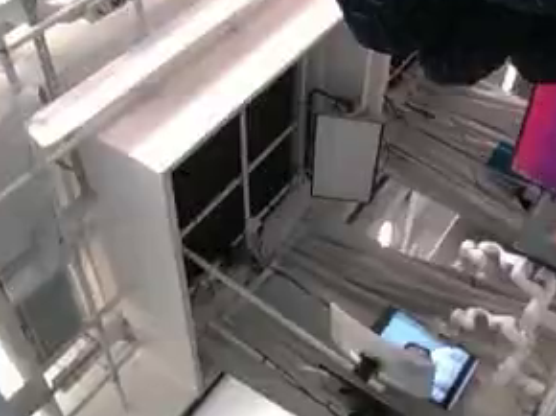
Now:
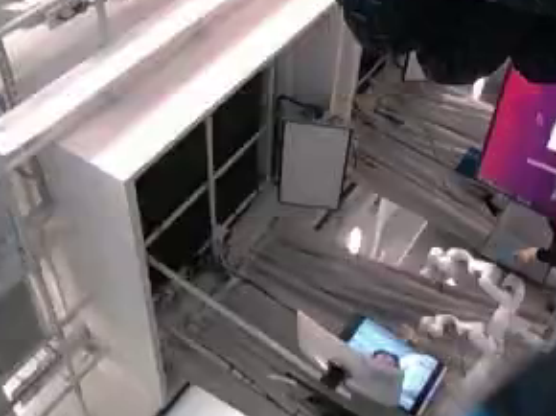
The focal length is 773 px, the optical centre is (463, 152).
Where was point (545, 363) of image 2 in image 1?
moved
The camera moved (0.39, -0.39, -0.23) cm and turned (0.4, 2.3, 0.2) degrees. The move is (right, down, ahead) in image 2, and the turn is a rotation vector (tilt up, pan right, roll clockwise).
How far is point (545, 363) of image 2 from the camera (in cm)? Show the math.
Match in image 1: it moved, so can't triangulate
Depth by eye ≈ 14.8 cm
